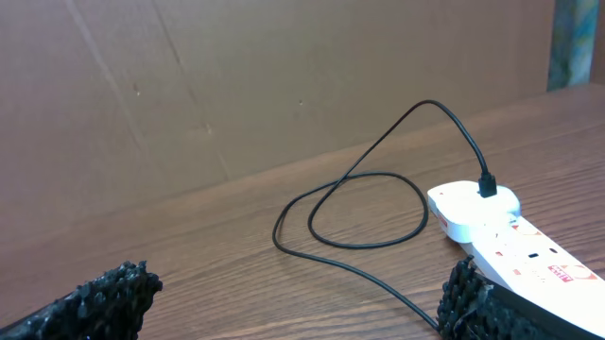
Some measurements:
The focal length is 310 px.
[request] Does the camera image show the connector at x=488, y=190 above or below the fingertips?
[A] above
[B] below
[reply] A
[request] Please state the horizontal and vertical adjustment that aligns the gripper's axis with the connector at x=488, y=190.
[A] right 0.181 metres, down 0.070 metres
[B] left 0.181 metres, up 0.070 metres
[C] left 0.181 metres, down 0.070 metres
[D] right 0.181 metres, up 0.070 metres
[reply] A
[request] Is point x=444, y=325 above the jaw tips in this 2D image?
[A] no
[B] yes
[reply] A
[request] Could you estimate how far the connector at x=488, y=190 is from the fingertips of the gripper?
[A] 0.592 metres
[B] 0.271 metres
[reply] B
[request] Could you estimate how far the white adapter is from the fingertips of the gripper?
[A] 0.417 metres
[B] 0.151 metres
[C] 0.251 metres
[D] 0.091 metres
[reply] C
